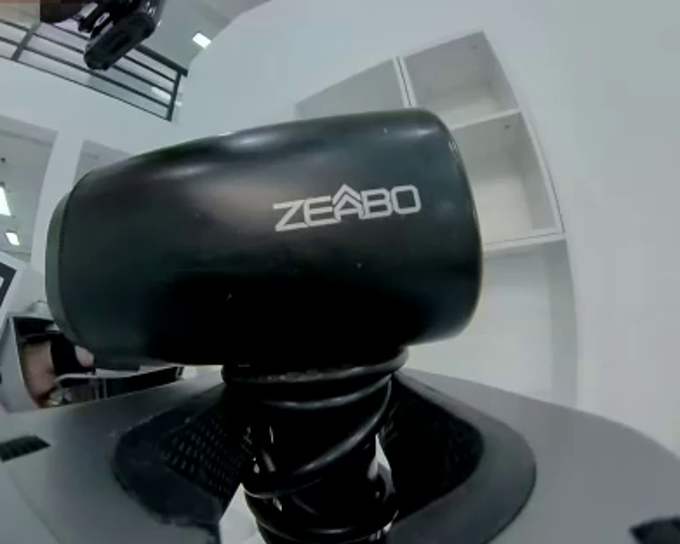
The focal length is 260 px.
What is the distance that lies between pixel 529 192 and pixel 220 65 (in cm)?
237.3

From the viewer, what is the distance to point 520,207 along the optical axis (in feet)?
2.300

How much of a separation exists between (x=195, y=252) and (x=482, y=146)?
32.91 inches

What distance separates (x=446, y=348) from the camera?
2.651ft

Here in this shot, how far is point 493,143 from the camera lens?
65.0 centimetres

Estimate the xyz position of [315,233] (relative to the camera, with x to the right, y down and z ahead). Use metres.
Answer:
(-0.007, -0.010, 0.070)

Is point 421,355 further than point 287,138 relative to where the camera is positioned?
Yes

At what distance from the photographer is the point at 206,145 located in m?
0.074

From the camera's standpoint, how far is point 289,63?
121.4 centimetres

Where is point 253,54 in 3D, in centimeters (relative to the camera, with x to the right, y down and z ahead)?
(-59.7, -151.2, 142.0)

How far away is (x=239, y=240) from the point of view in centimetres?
6.9

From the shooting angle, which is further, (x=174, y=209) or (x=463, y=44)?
(x=463, y=44)

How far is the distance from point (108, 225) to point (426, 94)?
3.458ft

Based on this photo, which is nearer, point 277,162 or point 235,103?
point 277,162

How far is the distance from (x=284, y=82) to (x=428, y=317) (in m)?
1.593

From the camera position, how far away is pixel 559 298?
1.853 ft

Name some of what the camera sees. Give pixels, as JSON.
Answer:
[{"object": "cord", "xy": [287, 414]}]

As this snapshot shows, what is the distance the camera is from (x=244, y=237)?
6.9cm
